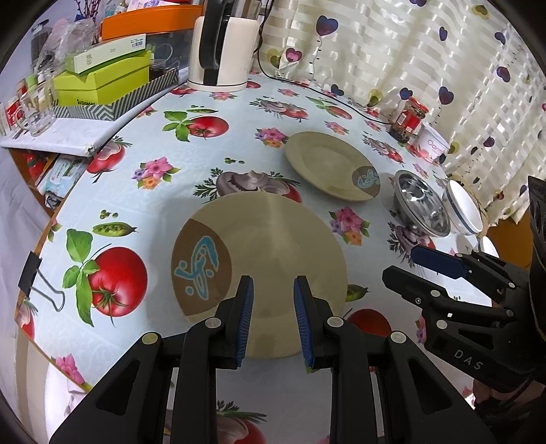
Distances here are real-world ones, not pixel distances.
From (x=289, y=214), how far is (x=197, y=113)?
0.829 ft

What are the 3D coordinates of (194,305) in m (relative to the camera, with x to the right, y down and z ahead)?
(-0.056, 0.056, 0.138)

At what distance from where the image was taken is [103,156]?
0.685 feet

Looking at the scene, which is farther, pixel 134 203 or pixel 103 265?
pixel 134 203

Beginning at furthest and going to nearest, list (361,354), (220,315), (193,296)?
1. (193,296)
2. (220,315)
3. (361,354)

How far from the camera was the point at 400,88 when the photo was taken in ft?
1.407

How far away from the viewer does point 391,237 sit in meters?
0.251

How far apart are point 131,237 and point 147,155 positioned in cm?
12.3

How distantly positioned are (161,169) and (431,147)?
0.645 m

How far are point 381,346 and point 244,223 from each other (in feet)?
0.525

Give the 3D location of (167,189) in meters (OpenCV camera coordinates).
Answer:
(-0.115, -0.044, 0.209)

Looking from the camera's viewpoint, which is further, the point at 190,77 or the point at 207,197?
the point at 190,77

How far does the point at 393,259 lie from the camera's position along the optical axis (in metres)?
0.231

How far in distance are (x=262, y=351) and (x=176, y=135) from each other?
289 millimetres

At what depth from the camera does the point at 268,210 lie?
20.8 cm

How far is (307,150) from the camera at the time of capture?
0.288m

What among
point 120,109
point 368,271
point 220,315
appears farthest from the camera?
point 120,109

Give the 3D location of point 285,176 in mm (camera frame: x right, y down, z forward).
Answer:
(18, -67, 261)

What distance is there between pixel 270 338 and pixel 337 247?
0.106m

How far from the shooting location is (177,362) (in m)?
0.063

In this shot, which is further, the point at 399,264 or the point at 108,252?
the point at 399,264

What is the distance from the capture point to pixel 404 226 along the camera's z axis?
270 millimetres

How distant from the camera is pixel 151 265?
16.3 cm
